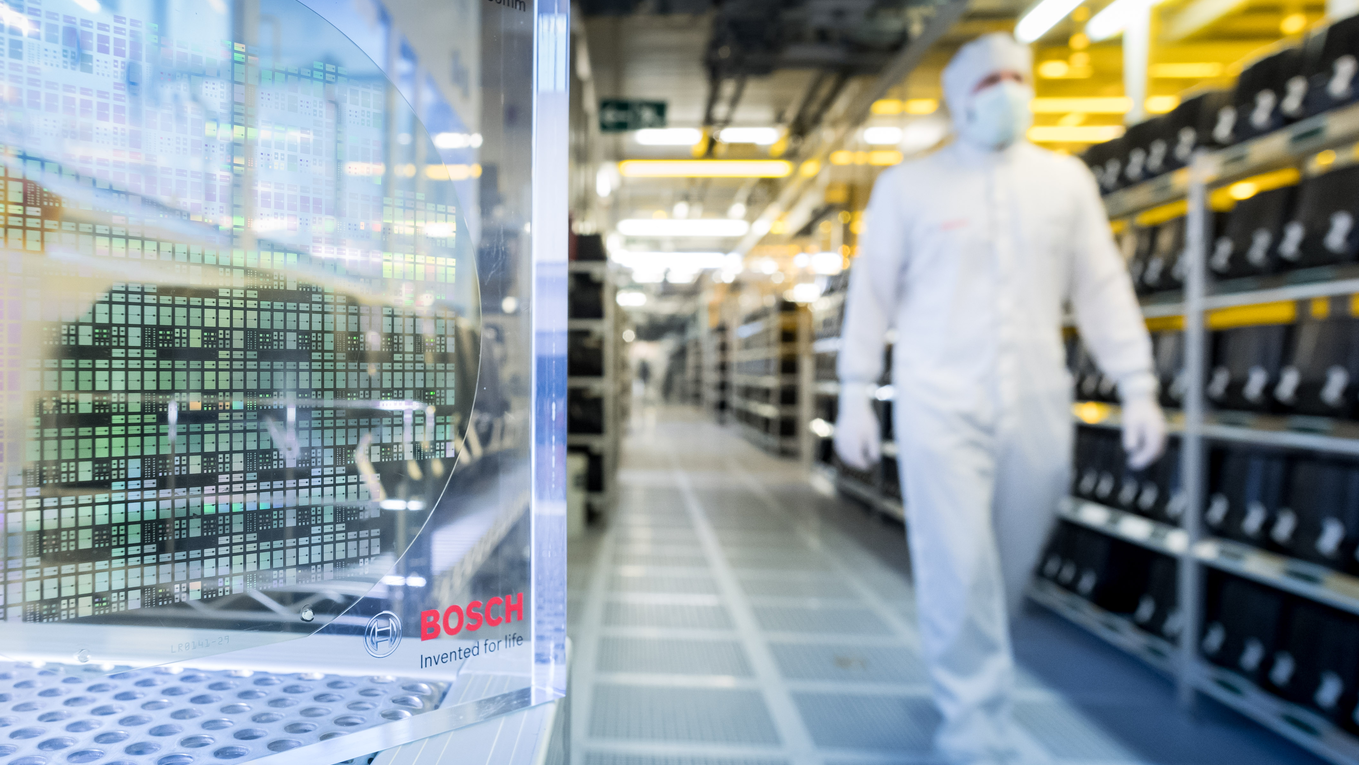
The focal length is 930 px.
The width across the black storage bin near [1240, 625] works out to twenty-seven centimetres.
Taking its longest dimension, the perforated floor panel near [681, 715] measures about fifty centimetres.
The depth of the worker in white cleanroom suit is two hundred fifteen centimetres.
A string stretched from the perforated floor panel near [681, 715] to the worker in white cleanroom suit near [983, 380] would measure one hundred twenty-two centimetres.
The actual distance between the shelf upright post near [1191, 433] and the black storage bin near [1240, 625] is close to fifty-four centimetres.
